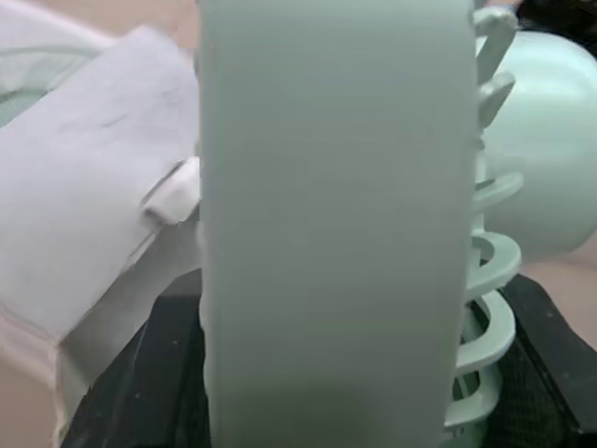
From where this photo was taken, how far away is point <504, 250>, in inches? Tell me briefly. Answer: Point <504, 250> sits about 2.7 inches away.
What is the depth value of point <186, 156>, in inches? Tell me briefly. Answer: Approximately 8.4 inches.
Pick the nearer of point <322, 15> and point <172, 221>. Tell me briefly. Answer: Point <322, 15>, I think.
Less than 3 inches between the lens and point <422, 432>? Write 1 for yes and 0 for no. Answer: 1
Point <172, 221> is how far from point <186, 156>, in inches? Tell me briefly. Answer: Around 1.3 inches.
Depth to point <502, 403>, please. Measure in inches. Tell me briefly. Answer: Estimated at 2.7 inches.
Point <322, 15> and point <400, 204>: distance, in inches? Tell me briefly. Answer: Straight line: 0.9 inches.
Work out how far point <400, 204> is from the camera's viewpoint. Measure in inches. Tell me briefly. Answer: Roughly 2.2 inches.
